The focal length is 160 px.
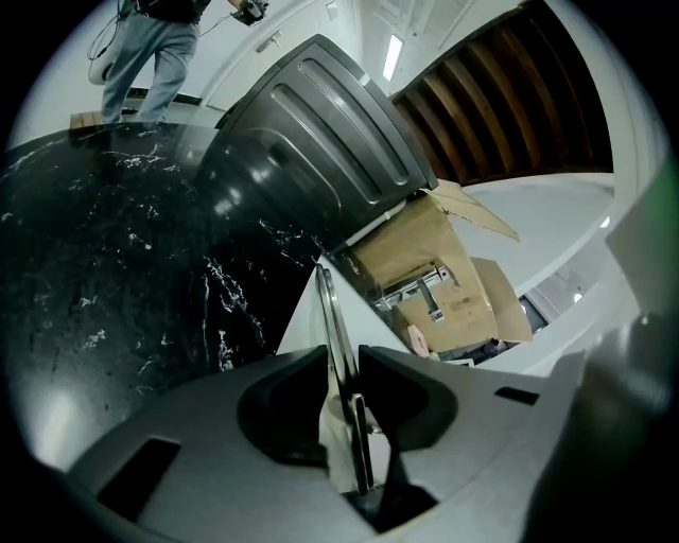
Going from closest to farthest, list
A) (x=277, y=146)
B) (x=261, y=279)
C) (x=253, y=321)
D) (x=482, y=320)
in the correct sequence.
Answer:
(x=253, y=321)
(x=261, y=279)
(x=277, y=146)
(x=482, y=320)

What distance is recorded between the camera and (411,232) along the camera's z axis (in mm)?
390

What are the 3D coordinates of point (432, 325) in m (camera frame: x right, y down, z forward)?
(0.306, 0.185, 0.473)

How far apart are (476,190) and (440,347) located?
6.097 feet

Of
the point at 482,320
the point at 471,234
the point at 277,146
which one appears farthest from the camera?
the point at 471,234

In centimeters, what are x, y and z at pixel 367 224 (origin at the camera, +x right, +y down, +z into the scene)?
(8.5, -14.0, 48.4)

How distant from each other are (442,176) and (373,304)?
2106 mm

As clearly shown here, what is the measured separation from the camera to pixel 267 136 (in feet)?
1.05

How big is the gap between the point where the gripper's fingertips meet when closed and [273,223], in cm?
16.5

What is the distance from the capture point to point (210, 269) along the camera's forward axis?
9.7 cm

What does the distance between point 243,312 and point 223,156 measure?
0.717ft

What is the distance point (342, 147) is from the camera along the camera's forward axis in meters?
0.35

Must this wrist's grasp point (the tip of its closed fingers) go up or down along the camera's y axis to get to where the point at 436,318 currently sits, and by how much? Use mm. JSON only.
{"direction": "down", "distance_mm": 38}

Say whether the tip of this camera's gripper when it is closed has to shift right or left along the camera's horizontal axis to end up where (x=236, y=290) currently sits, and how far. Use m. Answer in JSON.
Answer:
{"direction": "left", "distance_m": 0.086}

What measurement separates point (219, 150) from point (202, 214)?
0.468 feet

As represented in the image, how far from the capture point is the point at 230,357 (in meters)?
0.08

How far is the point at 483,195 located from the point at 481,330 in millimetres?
1643

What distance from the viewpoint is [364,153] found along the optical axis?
35.3 cm

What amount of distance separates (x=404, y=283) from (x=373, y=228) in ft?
0.71

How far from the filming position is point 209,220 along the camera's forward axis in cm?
11.4

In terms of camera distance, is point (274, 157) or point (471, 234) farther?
point (471, 234)

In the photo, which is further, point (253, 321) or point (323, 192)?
point (323, 192)

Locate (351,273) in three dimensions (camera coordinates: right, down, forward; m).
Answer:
(0.023, 0.008, 0.321)

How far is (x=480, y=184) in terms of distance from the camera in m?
1.30

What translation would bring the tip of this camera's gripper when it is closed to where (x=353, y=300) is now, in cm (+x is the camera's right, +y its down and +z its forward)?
(1.8, 0.6, 18.7)

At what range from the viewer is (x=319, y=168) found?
1.245 ft

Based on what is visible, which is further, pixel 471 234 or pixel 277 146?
pixel 471 234
